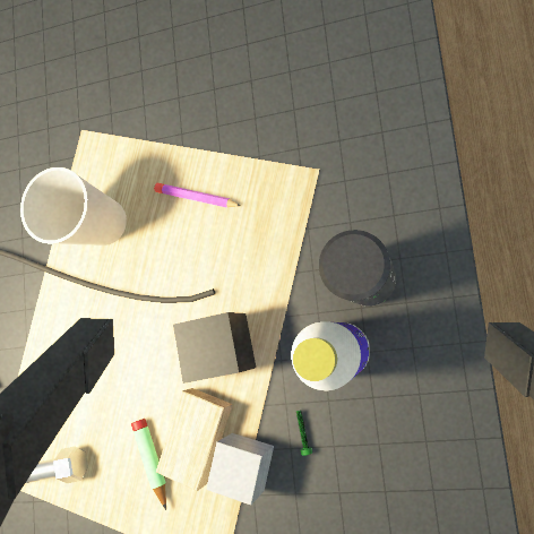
forward reach from the fingertips to the block near <194, 438> - 12.9 inches
the cube near <214, 346> from gripper fingertips - 13.9 inches
the block near <194, 438> offset left or right of the gripper - Left by 2.9 inches
the bottle vs the pencil near <195, 196> nearest fingers - The bottle
L/R of the block near <240, 468> w.r.t. gripper - Left
